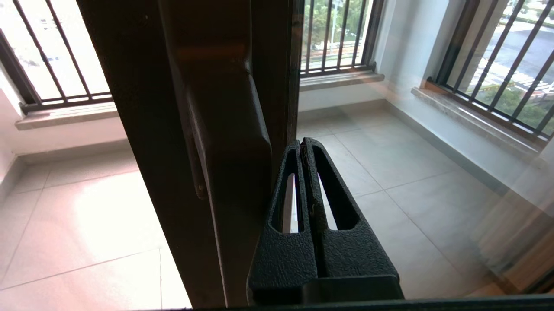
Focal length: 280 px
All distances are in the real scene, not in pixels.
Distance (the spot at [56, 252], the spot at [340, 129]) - 1.77 m
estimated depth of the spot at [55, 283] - 1.09 m
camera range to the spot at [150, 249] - 1.23 m
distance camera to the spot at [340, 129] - 2.05 m
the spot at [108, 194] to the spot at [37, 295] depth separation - 0.39 m
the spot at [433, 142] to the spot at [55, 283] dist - 2.31 m
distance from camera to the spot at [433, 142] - 2.02 m
